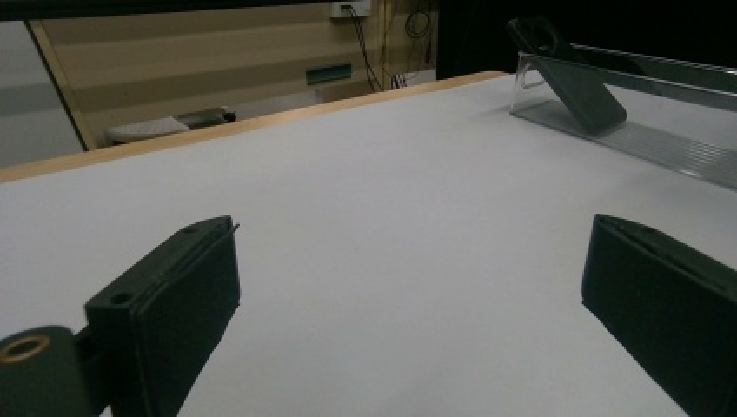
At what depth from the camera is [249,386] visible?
0.169 m

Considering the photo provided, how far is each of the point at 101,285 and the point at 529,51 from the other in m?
0.452

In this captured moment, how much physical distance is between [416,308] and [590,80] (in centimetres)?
31.9

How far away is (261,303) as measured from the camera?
0.210 meters

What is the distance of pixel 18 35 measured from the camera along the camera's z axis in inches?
39.76

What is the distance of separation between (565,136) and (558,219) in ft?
0.578

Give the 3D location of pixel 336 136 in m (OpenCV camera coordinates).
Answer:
(-0.036, -0.078, 0.409)

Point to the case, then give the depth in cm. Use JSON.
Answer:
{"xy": [576, 82], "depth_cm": 38.9}

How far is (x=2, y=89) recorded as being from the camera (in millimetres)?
1034

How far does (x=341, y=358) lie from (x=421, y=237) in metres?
0.107

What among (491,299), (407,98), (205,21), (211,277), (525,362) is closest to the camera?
(211,277)

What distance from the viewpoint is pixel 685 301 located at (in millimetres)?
69

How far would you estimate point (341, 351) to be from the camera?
0.603 ft

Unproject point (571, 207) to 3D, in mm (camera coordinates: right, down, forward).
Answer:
(155, -1, 290)

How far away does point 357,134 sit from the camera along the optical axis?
412mm

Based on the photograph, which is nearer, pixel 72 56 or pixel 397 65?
pixel 72 56

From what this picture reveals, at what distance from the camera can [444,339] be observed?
0.189 meters

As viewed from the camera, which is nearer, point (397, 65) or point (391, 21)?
point (391, 21)
